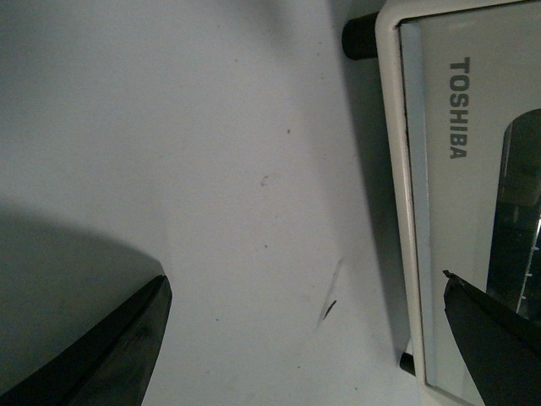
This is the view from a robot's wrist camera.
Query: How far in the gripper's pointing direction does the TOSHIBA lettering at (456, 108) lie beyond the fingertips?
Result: Around 4.6 cm to go.
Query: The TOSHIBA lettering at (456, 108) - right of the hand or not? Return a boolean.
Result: true
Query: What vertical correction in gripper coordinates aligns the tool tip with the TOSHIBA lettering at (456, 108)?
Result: You'd move 4.0 cm up.
